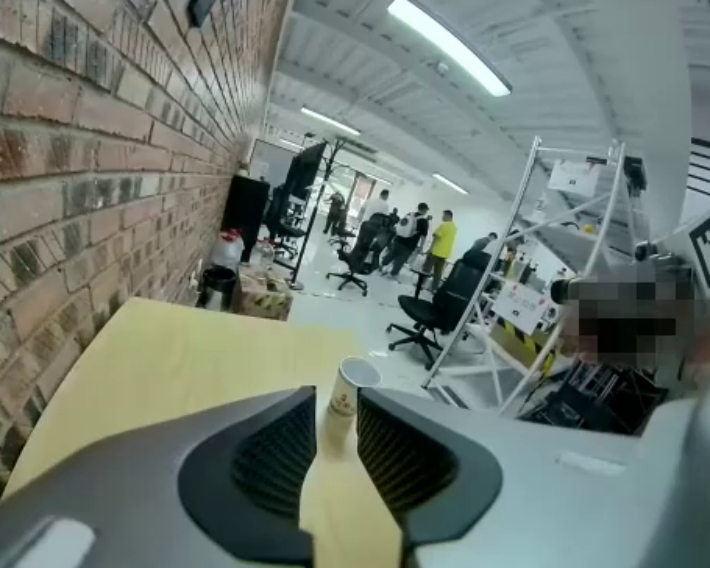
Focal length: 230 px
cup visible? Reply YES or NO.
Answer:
YES
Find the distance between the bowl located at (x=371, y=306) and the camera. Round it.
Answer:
I don't see any bowl in this image.
